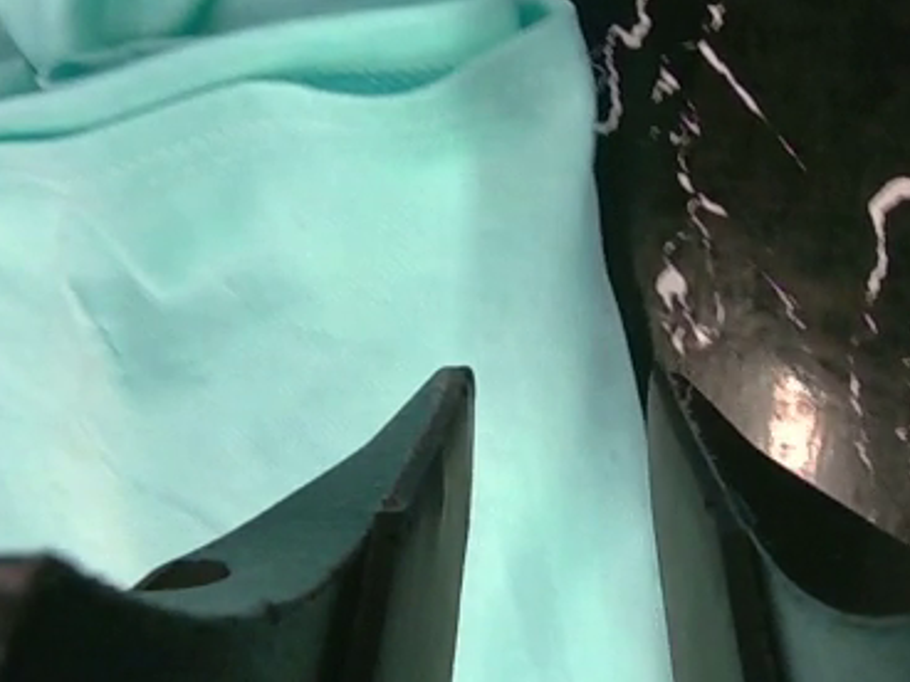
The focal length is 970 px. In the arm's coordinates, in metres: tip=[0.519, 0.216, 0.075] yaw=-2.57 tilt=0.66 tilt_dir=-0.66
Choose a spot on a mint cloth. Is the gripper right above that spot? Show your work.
Mint cloth: pixel (181, 85)
Spot straight below the gripper: (618, 301)
Gap right in the image ~ -0.076 m
Gap up in the image ~ 0.044 m
Image right, in the arm's axes = (cos(yaw), sin(yaw)) = (cos(-2.57), sin(-2.57)) = (-0.841, -0.541)
Image up, in the arm's axes = (-sin(yaw), cos(yaw)) = (0.541, -0.841)
Move = gap right * image right + gap up * image up = -0.076 * (-0.841, -0.541) + 0.044 * (0.541, -0.841) = (0.088, 0.004) m
Goal = tip + move = (0.519, 0.216) + (0.088, 0.004) = (0.607, 0.220) m
Distance to move = sqrt(0.088**2 + 0.004**2) = 0.088 m
Lined up (within 0.02 m)? 0.088 >= 0.02, so no
